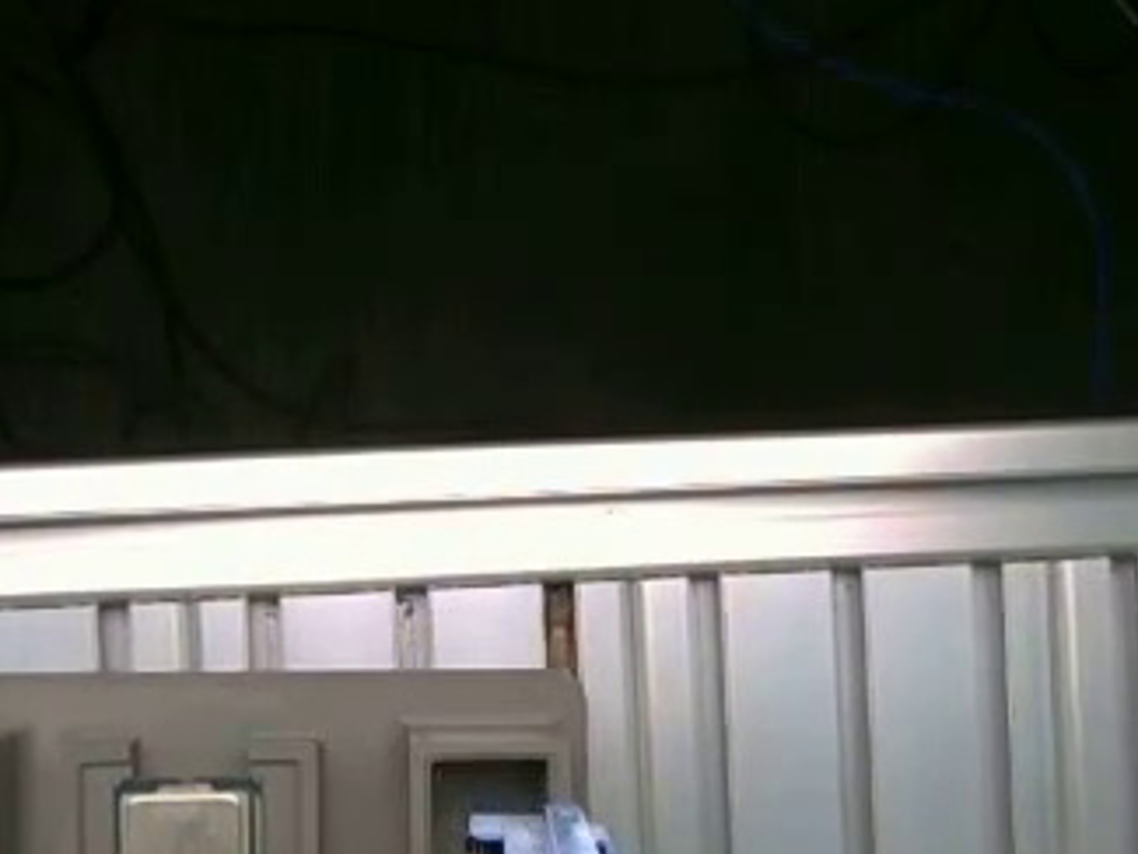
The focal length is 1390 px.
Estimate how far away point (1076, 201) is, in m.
1.236
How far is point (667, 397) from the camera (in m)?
1.213
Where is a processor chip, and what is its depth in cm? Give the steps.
Pixel: (187, 834)
Endpoints: (120, 852), (257, 852)
Size in pixels = 257 − 120 = 137 px
Actual size ≈ 3.4 cm
Distance = focal length × actual size / size in pixels = 1390 × 3.4 / 137 = 34.5 cm
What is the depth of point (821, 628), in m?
0.381
